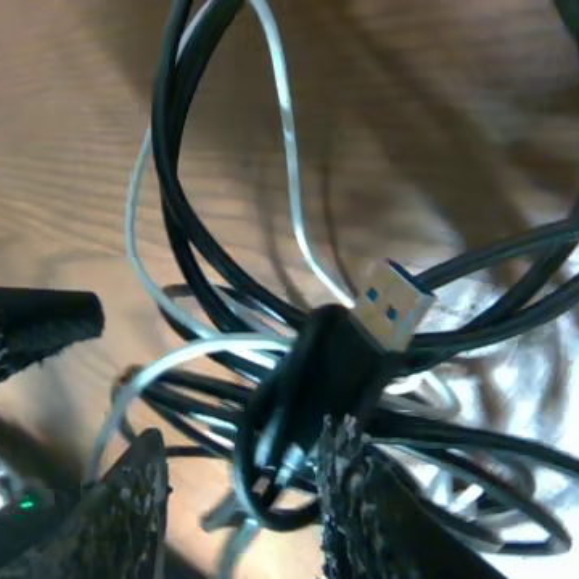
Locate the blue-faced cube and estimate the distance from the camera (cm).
I'd need a view that shows the blue-faced cube, and this one doesn't.
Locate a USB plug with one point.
<396, 306>
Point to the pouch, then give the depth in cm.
No pouch in view, so I can't say.
